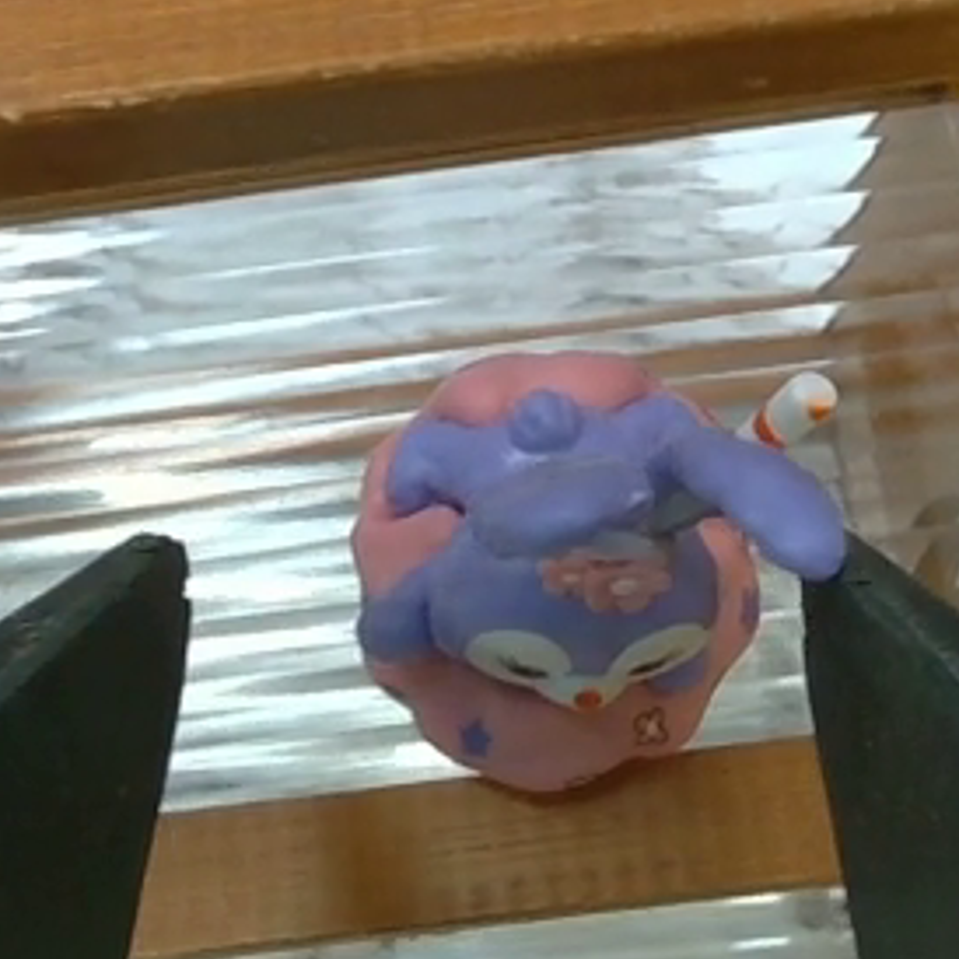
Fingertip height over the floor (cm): 21.4
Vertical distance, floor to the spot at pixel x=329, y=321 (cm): 0.0
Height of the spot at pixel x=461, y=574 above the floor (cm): 20.5
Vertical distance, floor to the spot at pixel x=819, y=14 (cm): 29.2
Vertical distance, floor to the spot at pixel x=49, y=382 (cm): 0.0
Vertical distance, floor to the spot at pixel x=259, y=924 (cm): 15.8
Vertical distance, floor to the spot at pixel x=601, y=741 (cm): 17.8
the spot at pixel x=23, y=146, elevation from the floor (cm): 29.1
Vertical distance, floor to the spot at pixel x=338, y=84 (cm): 29.2
